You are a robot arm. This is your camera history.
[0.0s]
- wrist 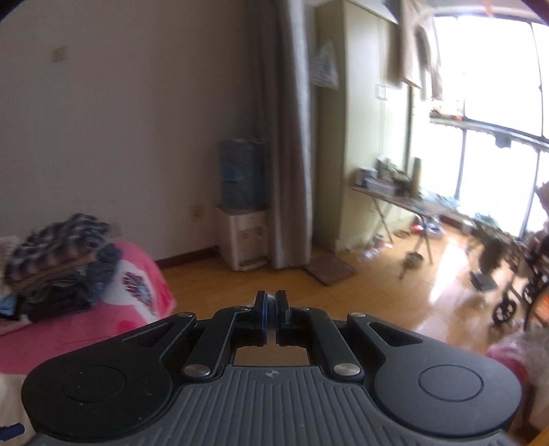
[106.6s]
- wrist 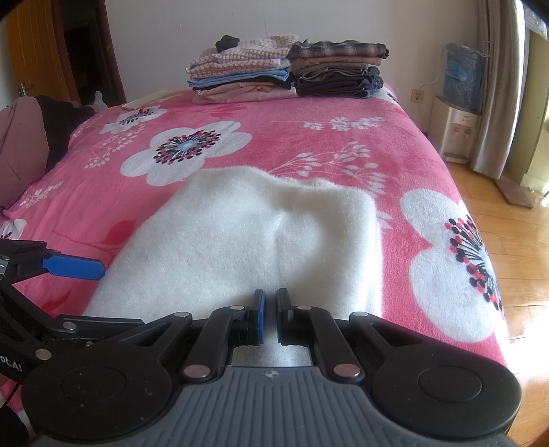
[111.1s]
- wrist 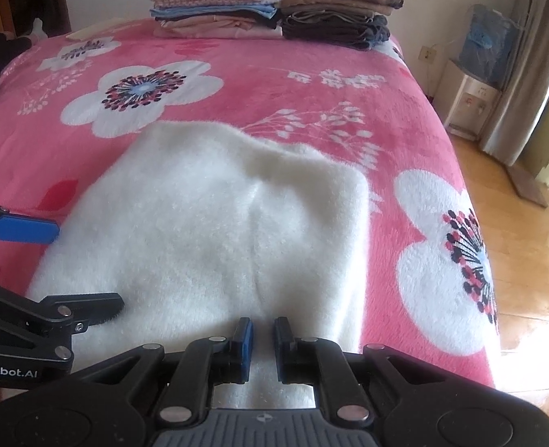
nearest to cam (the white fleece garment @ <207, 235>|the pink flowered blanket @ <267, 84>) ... The white fleece garment
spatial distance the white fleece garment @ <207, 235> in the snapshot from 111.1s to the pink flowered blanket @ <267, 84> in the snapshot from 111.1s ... 32 centimeters
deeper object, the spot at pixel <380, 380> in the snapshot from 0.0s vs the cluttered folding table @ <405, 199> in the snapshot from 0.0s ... The cluttered folding table @ <405, 199> in the snapshot from 0.0s
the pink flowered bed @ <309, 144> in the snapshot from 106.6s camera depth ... 39 centimeters
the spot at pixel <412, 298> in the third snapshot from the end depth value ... 130 centimeters
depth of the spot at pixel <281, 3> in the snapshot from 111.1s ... 54 centimeters
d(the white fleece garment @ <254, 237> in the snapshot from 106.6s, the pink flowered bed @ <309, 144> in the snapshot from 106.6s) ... 26 centimeters
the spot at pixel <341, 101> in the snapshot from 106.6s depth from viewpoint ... 56 centimeters
